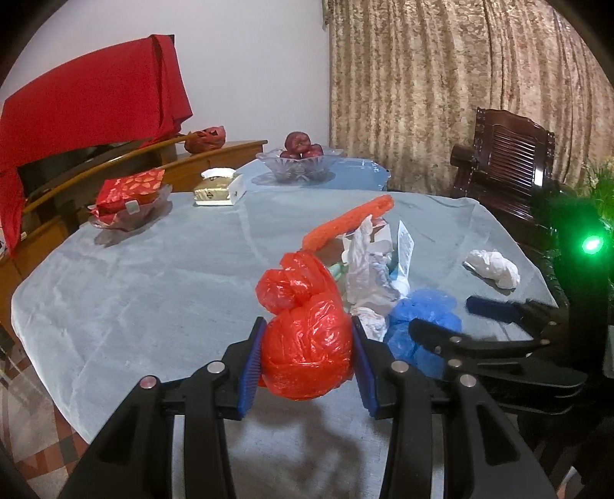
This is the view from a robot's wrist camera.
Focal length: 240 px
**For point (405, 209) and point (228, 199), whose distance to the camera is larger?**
point (228, 199)

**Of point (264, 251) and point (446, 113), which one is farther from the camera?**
point (446, 113)

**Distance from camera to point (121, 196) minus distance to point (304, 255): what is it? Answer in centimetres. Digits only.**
28.9

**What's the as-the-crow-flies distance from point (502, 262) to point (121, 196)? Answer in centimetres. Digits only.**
76.8

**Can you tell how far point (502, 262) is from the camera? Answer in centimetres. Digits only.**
24.5

